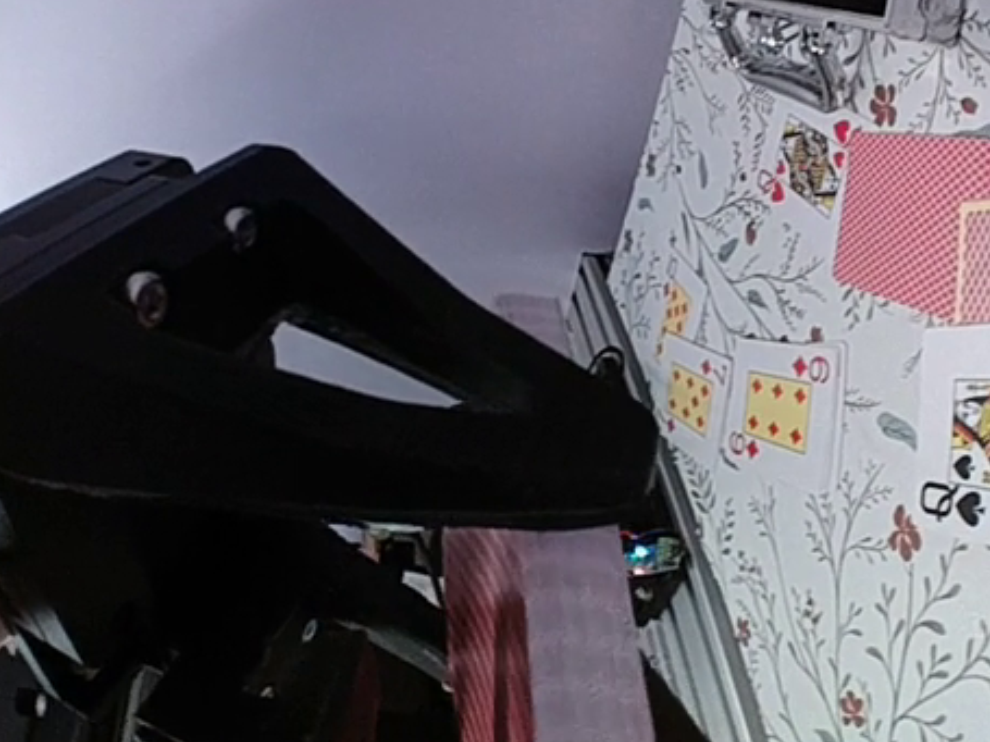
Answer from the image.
Which way is the red-backed card at <910, 183> from the gripper, left or right? Use a full sentence. With the gripper as reference, the red-backed card at <910, 183> sits to the right.
what's the forward distance to the red-backed card at <910, 183> from the fingertips along the gripper's pointing direction
A rough figure will do. Use a full sentence. The along-axis distance from the fingertips to the red-backed card at <910, 183> works out to 17 cm.
